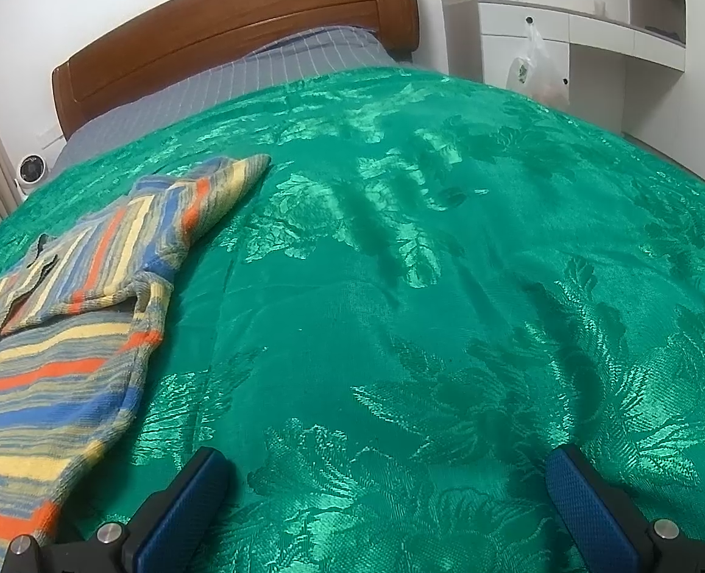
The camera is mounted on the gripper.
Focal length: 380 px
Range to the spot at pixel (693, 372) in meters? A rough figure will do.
0.08 meters
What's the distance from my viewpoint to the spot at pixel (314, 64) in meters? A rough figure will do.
1.13 meters
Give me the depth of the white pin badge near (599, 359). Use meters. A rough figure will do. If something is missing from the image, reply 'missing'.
missing
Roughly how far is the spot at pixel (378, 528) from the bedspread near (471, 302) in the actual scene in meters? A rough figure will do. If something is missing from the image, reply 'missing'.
0.08 meters
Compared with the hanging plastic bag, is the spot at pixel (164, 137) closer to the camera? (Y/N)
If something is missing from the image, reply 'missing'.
Y
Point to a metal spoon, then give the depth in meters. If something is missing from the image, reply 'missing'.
missing
